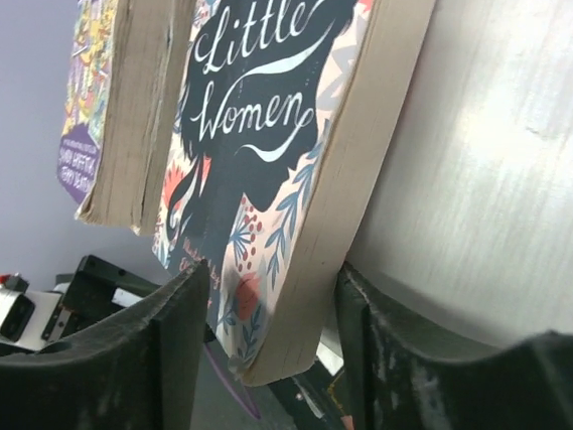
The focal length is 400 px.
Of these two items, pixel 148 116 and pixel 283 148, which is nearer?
pixel 283 148

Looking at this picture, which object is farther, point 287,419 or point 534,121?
point 287,419

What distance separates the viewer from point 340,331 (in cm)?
13.4

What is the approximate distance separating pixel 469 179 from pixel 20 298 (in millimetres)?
415

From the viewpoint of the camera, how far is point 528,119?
0.108 metres

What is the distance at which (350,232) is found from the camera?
0.142m

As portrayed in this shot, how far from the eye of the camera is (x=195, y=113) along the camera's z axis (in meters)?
0.203

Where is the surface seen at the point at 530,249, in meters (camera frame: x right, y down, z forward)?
(0.067, 0.009, 0.107)

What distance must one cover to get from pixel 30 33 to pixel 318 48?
2.009 feet

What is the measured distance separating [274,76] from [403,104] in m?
0.050

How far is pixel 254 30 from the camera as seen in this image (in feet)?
0.541

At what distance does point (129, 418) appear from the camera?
7.4 centimetres

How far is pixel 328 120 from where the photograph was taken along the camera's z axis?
129mm

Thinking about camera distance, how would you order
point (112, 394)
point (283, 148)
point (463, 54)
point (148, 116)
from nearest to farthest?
1. point (112, 394)
2. point (463, 54)
3. point (283, 148)
4. point (148, 116)

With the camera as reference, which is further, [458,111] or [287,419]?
[287,419]

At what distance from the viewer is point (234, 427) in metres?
0.728

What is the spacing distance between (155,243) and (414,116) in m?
0.160

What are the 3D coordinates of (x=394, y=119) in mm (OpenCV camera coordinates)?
(37, -33, 134)

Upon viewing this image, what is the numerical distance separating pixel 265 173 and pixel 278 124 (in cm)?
1.9

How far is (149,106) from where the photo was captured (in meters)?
0.218

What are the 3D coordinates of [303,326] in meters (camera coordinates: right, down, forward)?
(0.006, 0.040, 0.141)

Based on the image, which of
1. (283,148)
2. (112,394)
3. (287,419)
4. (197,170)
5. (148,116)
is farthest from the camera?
(287,419)
